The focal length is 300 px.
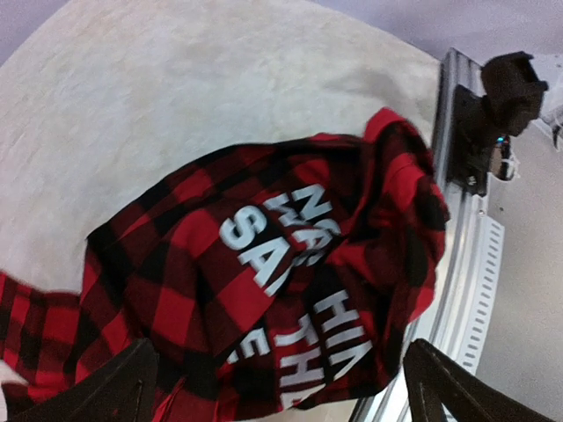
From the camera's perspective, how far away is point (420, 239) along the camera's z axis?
18.3cm

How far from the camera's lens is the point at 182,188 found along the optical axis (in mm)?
293

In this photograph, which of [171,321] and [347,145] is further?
[347,145]

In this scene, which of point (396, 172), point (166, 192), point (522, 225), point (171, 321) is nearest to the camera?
point (396, 172)

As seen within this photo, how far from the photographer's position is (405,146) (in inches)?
7.39

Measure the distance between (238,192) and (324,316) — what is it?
0.143 m

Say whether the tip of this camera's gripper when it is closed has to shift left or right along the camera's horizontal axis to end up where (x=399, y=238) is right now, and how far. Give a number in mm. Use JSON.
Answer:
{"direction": "right", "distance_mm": 83}

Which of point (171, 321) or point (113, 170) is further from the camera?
point (113, 170)

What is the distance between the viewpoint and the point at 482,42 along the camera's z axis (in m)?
0.414

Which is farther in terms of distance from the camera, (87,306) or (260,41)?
(260,41)

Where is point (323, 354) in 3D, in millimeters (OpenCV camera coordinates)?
(35, 118, 217)

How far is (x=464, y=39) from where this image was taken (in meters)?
0.426

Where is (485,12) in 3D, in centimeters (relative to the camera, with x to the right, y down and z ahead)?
(35.8, -33.7, 35.9)

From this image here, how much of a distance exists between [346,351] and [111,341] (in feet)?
0.640

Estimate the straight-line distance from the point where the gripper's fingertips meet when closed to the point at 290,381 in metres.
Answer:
0.147

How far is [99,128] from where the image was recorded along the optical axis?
0.311 metres

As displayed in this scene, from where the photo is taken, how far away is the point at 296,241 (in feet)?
0.784

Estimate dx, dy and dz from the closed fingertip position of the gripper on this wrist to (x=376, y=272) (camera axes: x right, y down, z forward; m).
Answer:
(0.071, -0.004, 0.116)

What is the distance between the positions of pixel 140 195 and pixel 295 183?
16.2cm

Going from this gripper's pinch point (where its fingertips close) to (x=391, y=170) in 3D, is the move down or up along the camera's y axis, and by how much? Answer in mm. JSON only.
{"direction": "up", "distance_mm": 76}

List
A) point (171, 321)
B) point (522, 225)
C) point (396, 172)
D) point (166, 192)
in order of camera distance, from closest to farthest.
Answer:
point (396, 172) < point (171, 321) < point (166, 192) < point (522, 225)

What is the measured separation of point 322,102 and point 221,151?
152mm

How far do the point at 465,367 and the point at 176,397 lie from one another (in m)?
0.309

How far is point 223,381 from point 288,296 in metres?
0.094

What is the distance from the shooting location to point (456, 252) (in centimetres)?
31.5

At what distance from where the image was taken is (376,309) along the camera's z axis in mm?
218

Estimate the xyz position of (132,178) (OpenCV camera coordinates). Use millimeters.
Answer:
(-159, -31, 296)
